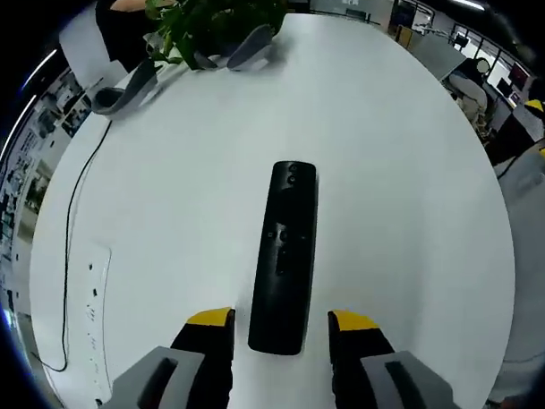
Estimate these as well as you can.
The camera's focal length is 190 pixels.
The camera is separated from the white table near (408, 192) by 15.1 centimeters.
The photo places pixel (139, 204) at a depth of 17.3 centimeters.
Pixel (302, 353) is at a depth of 10.5 centimeters.
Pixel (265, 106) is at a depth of 21.7 centimeters.
